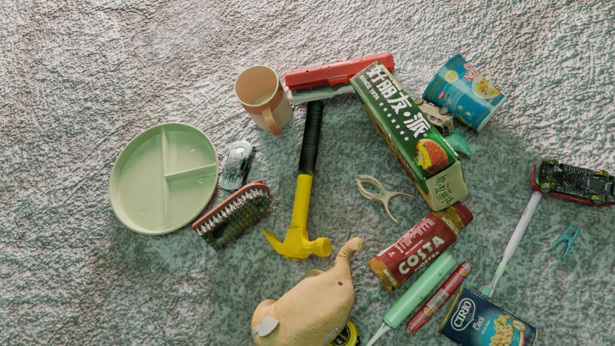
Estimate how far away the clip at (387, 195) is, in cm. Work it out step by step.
Edge pixels: (359, 175), (397, 223)
Physical size ≈ 10.4 cm
Apparent size = sqrt((397 - 359)^2 + (223 - 175)^2) = 61 px
Focal length ≈ 440 px
Depth = focal length * physical size / apparent size = 440 * 10.4 / 61 = 75.0 cm
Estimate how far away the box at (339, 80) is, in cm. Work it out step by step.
Edge pixels: (285, 85), (395, 64)
Physical size ≈ 20.7 cm
Apparent size = sqrt((395 - 285)^2 + (85 - 64)^2) = 112 px
Depth = focal length * physical size / apparent size = 440 * 20.7 / 112 = 81.3 cm
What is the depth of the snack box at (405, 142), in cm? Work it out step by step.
Edge pixels: (365, 67), (457, 201)
Physical size ≈ 25.7 cm
Apparent size = sqrt((457 - 365)^2 + (201 - 67)^2) = 163 px
Depth = focal length * physical size / apparent size = 440 * 25.7 / 163 = 69.4 cm
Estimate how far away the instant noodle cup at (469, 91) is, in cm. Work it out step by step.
Edge pixels: (437, 72), (491, 117)
Physical size ≈ 11.9 cm
Apparent size = sqrt((491 - 437)^2 + (117 - 72)^2) = 70 px
Depth = focal length * physical size / apparent size = 440 * 11.9 / 70 = 74.8 cm
